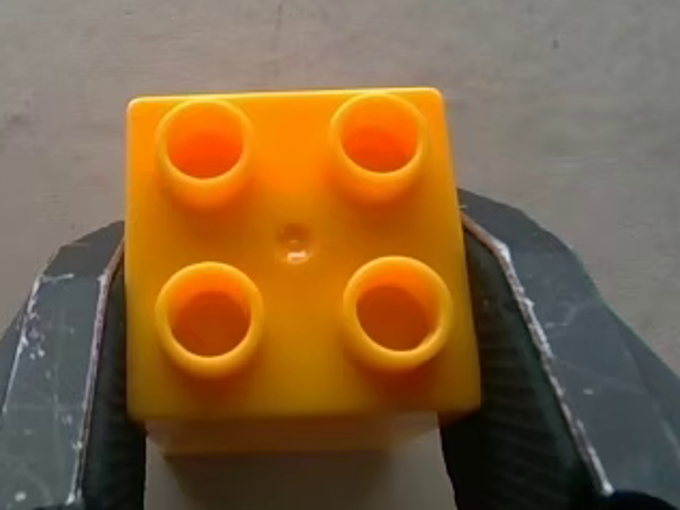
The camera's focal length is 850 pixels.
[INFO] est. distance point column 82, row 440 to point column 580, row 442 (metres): 0.04
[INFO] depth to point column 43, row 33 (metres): 0.11
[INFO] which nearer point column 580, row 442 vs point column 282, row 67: point column 580, row 442
